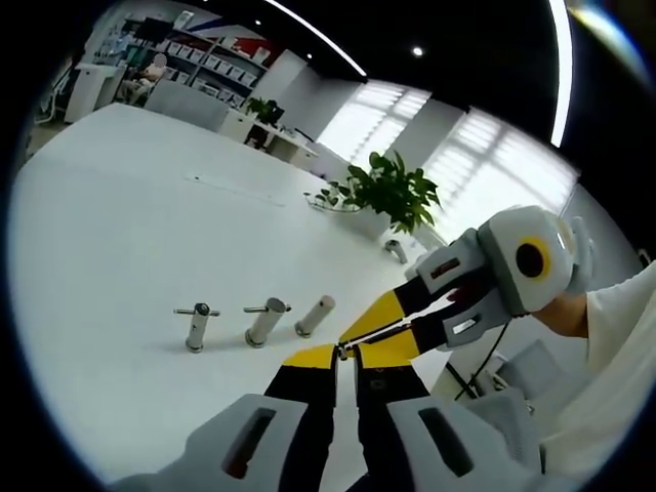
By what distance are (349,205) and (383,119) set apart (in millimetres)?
2913

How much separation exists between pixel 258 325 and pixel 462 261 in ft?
0.63

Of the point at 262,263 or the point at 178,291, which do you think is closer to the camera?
the point at 178,291

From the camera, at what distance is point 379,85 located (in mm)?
3192

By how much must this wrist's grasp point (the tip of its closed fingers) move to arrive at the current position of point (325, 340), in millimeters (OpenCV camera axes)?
(-27, 69, 170)

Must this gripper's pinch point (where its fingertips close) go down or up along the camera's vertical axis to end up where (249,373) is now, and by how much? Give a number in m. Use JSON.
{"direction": "down", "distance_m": 0.065}

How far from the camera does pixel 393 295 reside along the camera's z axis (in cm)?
13.4

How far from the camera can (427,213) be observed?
77.0 centimetres

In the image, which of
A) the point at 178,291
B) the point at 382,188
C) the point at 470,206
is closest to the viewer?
the point at 178,291

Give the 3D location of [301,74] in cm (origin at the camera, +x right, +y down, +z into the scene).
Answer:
(-97.7, -425.1, 390.8)

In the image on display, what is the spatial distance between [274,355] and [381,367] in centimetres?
17.8

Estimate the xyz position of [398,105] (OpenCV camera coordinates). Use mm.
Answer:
(916, -2375, 2896)

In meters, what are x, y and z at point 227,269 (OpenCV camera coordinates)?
(-0.161, 0.026, 0.272)

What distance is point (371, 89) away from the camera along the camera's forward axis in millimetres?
3307

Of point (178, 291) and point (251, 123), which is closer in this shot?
point (178, 291)

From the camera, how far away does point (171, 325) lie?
0.15m

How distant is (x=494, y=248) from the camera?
124 millimetres

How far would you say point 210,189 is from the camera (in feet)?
1.31

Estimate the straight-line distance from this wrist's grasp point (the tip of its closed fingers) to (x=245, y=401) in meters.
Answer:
0.07

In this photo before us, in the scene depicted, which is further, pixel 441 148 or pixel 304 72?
pixel 304 72

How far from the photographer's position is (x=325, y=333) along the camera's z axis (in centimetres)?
29.7

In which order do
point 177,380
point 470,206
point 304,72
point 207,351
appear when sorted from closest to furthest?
point 177,380, point 207,351, point 470,206, point 304,72

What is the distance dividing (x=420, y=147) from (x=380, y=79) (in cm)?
198.8

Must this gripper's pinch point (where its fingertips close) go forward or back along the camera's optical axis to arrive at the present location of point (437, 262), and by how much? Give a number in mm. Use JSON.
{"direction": "forward", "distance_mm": 26}

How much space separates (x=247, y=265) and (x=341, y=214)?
656mm

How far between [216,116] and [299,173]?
21.82 inches

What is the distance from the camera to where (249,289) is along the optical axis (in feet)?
0.89
